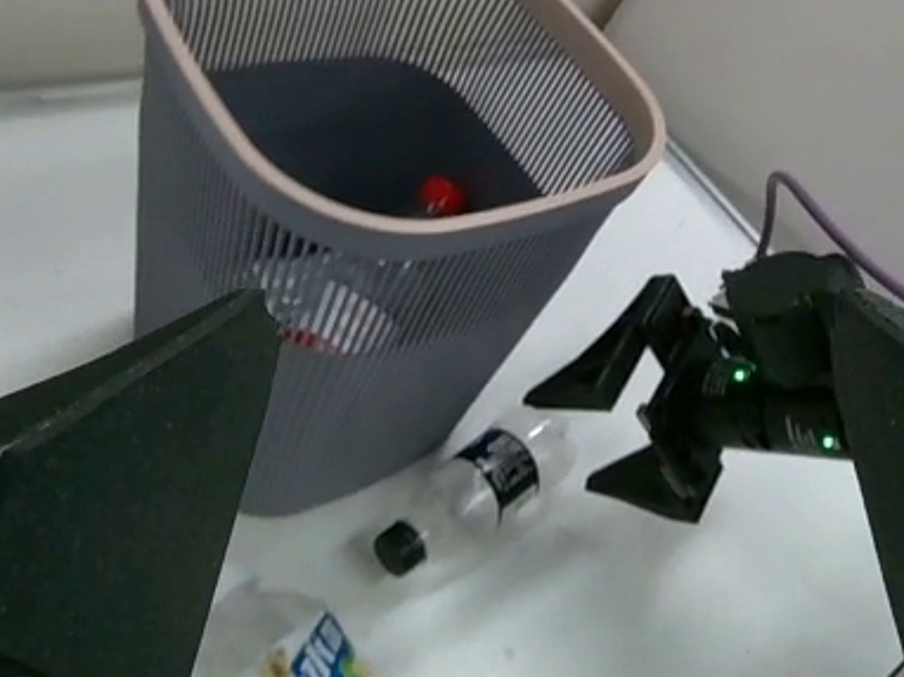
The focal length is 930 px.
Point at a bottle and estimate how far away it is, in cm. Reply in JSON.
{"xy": [493, 488], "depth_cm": 59.7}
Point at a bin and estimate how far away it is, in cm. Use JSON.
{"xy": [339, 57], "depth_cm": 60.9}
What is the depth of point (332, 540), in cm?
58.7
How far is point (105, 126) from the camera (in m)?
0.75
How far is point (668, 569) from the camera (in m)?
0.67
